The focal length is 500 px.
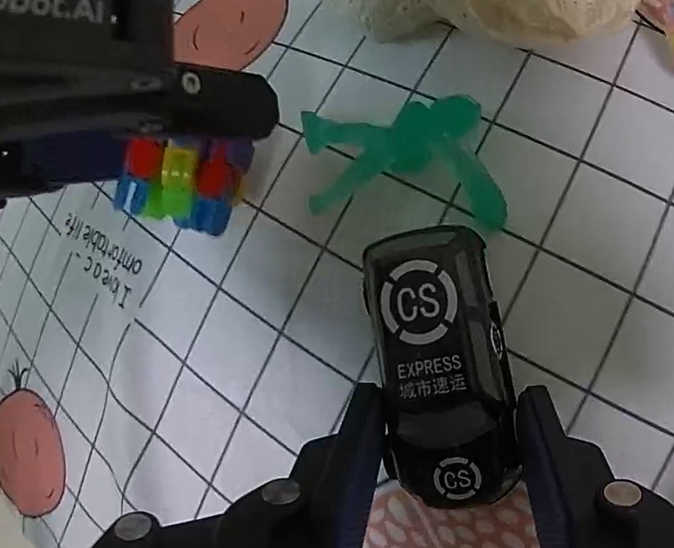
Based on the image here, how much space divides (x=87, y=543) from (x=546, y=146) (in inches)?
9.68

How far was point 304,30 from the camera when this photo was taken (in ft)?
0.62

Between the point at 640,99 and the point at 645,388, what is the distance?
9.0 cm

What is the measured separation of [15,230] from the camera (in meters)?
0.25

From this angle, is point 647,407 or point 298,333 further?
point 298,333

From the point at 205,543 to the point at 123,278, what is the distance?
0.481ft

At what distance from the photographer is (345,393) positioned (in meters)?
0.15

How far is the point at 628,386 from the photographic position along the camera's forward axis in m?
0.12

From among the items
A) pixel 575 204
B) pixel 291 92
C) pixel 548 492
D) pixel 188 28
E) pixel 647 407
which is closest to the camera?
pixel 548 492

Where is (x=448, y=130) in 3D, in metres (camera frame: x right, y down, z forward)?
(0.034, -0.046, 0.152)

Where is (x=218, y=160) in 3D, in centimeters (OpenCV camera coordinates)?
(-3.9, -3.5, 15.5)

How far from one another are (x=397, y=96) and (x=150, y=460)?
16.2 cm

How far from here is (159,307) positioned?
7.36 inches

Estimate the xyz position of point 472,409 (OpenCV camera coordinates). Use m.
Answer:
(0.029, 0.030, 0.105)

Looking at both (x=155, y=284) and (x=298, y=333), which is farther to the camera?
(x=155, y=284)

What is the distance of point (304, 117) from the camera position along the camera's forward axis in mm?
174

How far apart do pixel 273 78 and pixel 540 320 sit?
0.14 metres

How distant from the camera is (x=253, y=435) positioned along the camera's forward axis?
0.16 m

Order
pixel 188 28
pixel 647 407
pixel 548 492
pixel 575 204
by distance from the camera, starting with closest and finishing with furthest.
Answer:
pixel 548 492
pixel 647 407
pixel 575 204
pixel 188 28

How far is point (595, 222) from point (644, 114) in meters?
0.04

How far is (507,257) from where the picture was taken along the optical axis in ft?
0.45

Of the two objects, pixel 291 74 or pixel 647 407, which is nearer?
pixel 647 407

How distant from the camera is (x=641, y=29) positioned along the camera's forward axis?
0.13 m
